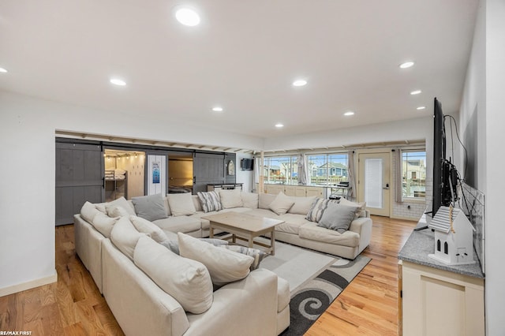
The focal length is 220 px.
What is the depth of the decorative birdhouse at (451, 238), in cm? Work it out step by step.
Opposite edges: (451, 205), (451, 265)
Actual size ~ 35.8 cm
Size in the image = 265 - 205 = 60 px
Depth = focal length * actual size / size in the image = 220 * 35.8 / 60 = 131.3 cm
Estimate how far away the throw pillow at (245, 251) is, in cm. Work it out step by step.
Opposite edges: (222, 245), (254, 269)
Actual size ~ 31.5 cm
Size in the image = sqrt((254 - 222)**2 + (269 - 245)**2) = 40 px
Depth = focal length * actual size / size in the image = 220 * 31.5 / 40 = 173.2 cm
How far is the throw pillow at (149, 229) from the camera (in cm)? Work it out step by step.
Opposite edges: (129, 217), (168, 240)
Actual size ~ 43.2 cm
Size in the image = sqrt((168 - 129)**2 + (240 - 217)**2) = 45 px
Depth = focal length * actual size / size in the image = 220 * 43.2 / 45 = 211.2 cm
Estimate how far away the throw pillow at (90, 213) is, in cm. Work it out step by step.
Opposite edges: (95, 204), (83, 219)
Actual size ~ 26.7 cm
Size in the image = sqrt((95 - 83)**2 + (219 - 204)**2) = 19 px
Depth = focal length * actual size / size in the image = 220 * 26.7 / 19 = 309.2 cm
